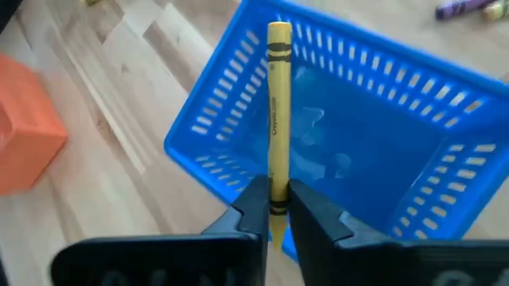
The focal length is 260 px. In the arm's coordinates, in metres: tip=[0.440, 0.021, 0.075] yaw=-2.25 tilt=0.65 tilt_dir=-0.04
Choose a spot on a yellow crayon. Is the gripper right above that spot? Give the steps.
Yellow crayon: at (277, 119)
Where the gripper would land: (320, 185)
Gap right in the image ≈ 0.003 m
Gap up in the image ≈ 0.026 m
Image right, in the arm's axes = (cos(yaw), sin(yaw)) = (cos(-2.25), sin(-2.25)) = (-0.628, -0.778)
Image up, in the arm's axes = (-sin(yaw), cos(yaw)) = (0.778, -0.628)
Move = gap right × image right + gap up × image up = 0.003 × (-0.628, -0.778) + 0.026 × (0.778, -0.628) = (0.018, -0.019) m
Target = tip + move = (0.440, 0.021) + (0.018, -0.019) = (0.458, 0.002) m
Distance to move = √(0.018² + (-0.019)²) = 0.026 m
Lined up (within 0.02 m)? 0.026 ≥ 0.02, so no
